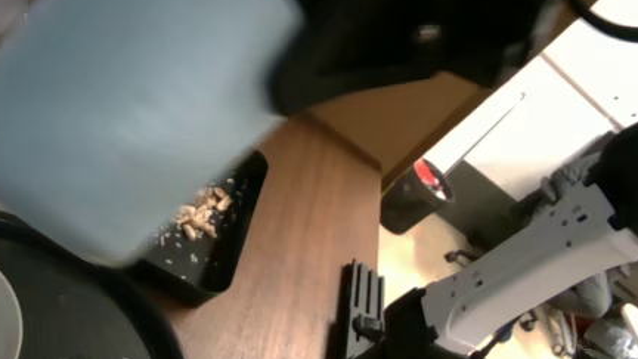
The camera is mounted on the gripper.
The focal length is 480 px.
Point [479, 220]: how much farther than point [177, 43]? [millimeters] Format: JSON
Answer: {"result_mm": 2966}
Does the gap between the lens and the cup at [115, 90] exceed 70 millimetres? Format: JSON
Answer: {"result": true}
How far is point [530, 39] to the cup at [115, 90]? [millimeters] Format: JSON
Answer: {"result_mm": 136}
